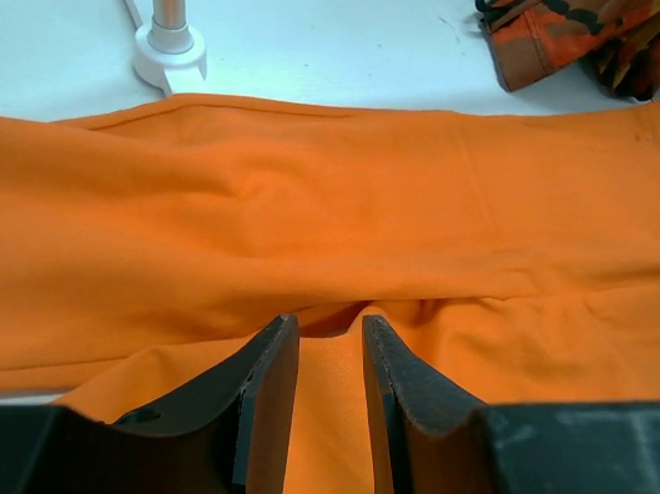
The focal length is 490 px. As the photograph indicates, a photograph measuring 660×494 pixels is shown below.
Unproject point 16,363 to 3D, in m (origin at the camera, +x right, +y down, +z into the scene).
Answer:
(-0.178, 0.066, 0.278)

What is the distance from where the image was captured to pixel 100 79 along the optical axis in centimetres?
41.3

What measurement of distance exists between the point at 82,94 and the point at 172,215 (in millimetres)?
157

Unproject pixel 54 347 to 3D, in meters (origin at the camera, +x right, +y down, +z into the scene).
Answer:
(-0.158, 0.058, 0.281)

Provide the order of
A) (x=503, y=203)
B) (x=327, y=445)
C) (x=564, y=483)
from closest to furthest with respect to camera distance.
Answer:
1. (x=564, y=483)
2. (x=327, y=445)
3. (x=503, y=203)

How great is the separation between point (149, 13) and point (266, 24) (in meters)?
0.109

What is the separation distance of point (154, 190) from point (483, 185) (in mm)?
263

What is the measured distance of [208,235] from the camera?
1.045 feet

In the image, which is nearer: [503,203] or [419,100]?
[503,203]

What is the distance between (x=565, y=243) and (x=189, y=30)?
35.0 centimetres

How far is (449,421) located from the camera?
0.069 m

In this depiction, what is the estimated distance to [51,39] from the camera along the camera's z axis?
1.402ft

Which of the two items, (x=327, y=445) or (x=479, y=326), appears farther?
(x=479, y=326)

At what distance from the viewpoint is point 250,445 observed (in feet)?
0.265

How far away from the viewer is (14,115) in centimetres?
38.0

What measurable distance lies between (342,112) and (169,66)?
0.476 ft

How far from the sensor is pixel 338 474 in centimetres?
24.2

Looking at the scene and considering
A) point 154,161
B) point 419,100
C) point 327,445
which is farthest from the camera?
point 419,100

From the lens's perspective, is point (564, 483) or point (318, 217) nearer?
point (564, 483)

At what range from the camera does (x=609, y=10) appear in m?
0.434

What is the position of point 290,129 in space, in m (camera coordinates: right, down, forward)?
(-0.032, -0.094, 0.399)

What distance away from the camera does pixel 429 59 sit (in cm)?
50.5

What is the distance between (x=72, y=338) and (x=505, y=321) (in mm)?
269
